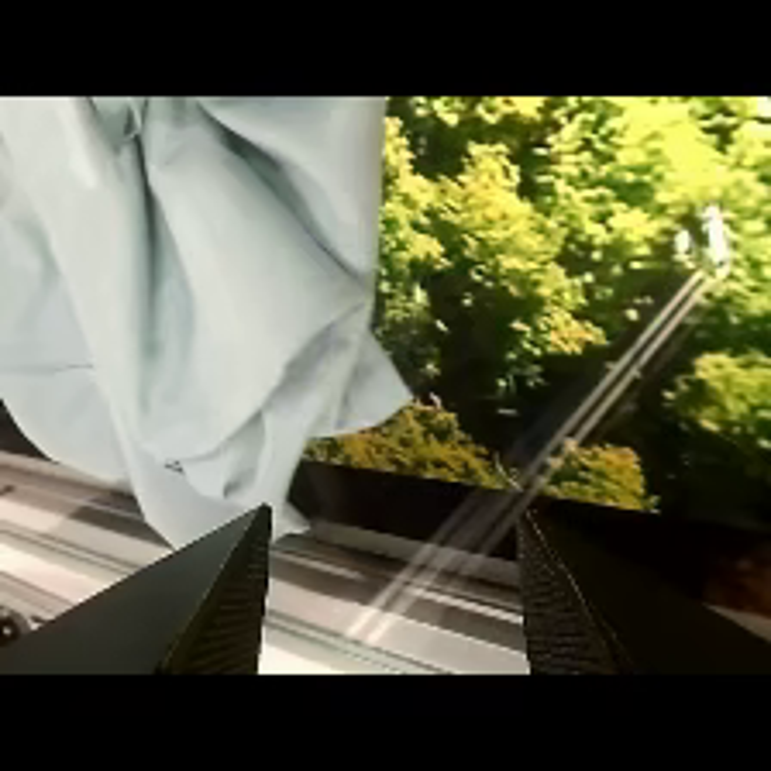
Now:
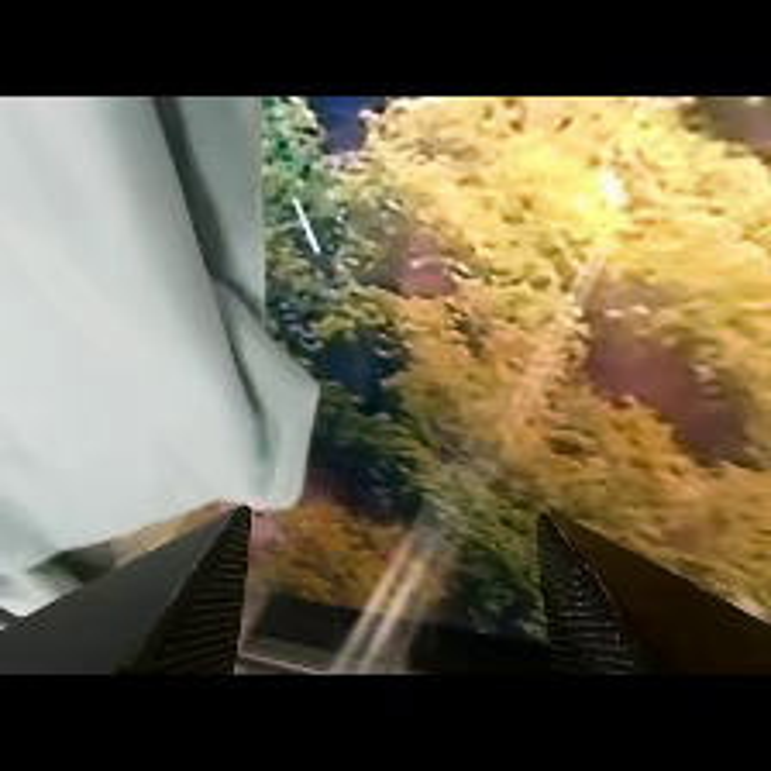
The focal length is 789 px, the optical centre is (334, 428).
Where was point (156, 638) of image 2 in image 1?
on the gripper
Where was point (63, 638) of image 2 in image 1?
on the gripper
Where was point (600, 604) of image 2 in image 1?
on the gripper
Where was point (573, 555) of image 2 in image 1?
on the gripper
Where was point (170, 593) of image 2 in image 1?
on the gripper
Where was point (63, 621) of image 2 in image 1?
on the gripper
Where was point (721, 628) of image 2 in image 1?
on the gripper
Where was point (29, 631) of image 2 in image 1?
on the gripper
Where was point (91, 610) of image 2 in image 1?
on the gripper
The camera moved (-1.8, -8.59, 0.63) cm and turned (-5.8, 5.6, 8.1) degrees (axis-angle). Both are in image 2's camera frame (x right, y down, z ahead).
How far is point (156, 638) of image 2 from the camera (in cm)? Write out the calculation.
In image 1: it moves with the camera, so can't triangulate
Depth by eye ~ 13.4 cm
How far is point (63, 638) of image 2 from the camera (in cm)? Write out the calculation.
In image 1: it moves with the camera, so can't triangulate
Depth by eye ~ 11.2 cm
